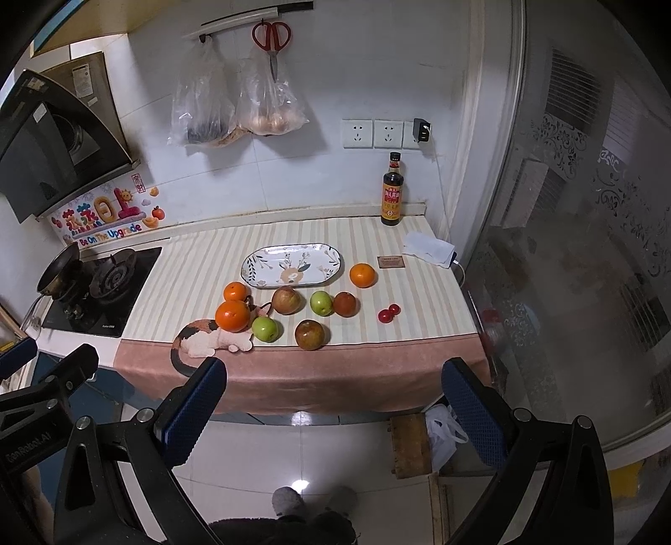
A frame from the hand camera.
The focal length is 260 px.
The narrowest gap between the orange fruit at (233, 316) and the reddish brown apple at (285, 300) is 55 millimetres.
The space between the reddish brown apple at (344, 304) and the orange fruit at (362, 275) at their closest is 60 millimetres.
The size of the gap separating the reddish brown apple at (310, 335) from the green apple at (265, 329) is 50 millimetres.
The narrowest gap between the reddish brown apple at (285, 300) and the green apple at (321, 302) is 27 millimetres.
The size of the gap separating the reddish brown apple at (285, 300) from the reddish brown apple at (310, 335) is 61 millimetres.
